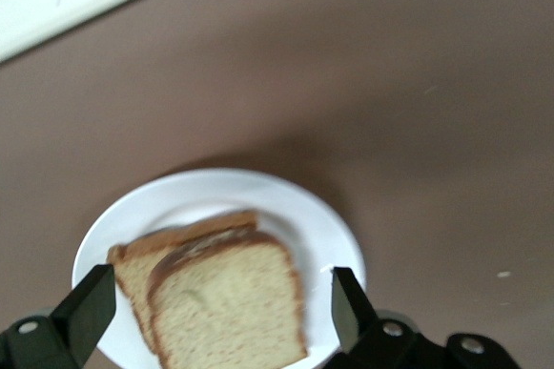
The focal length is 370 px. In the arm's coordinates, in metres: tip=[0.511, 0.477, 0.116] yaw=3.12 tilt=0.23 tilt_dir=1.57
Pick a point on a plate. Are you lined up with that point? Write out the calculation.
Plate: at (294, 215)
Spot straight below the gripper: (233, 181)
Offset right in the picture ≈ 0.044 m
Offset up in the picture ≈ -0.032 m
Picture right, in the arm's axes = (cos(yaw), sin(yaw)) = (cos(3.12), sin(3.12)) = (-1.000, 0.022)
Picture up, in the arm's axes = (-sin(yaw), cos(yaw)) = (-0.022, -1.000)
Move = offset right × picture right + offset up × picture up = 0.044 × (-1.000, 0.022) + (-0.032) × (-0.022, -1.000) = (-0.043, 0.033) m
New position = tip + move = (0.511, 0.477) + (-0.043, 0.033) = (0.468, 0.510) m
Length of the move = √((-0.043)² + 0.033²) = 0.054 m
Lined up (within 0.02 m)? 0.054 ≥ 0.02, so no
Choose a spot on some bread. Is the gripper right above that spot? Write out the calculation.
Bread: at (224, 297)
Spot straight below the gripper: (233, 181)
Offset right in the picture ≈ -0.007 m
Offset up in the picture ≈ -0.079 m
Picture right, in the arm's axes = (cos(yaw), sin(yaw)) = (cos(3.12), sin(3.12)) = (-1.000, 0.022)
Picture up, in the arm's axes = (-sin(yaw), cos(yaw)) = (-0.022, -1.000)
Move = offset right × picture right + offset up × picture up = -0.007 × (-1.000, 0.022) + (-0.079) × (-0.022, -1.000) = (0.009, 0.079) m
New position = tip + move = (0.511, 0.477) + (0.009, 0.079) = (0.520, 0.556) m
Length of the move = √(0.009² + 0.079²) = 0.080 m
Lined up (within 0.02 m)? 0.080 ≥ 0.02, so no
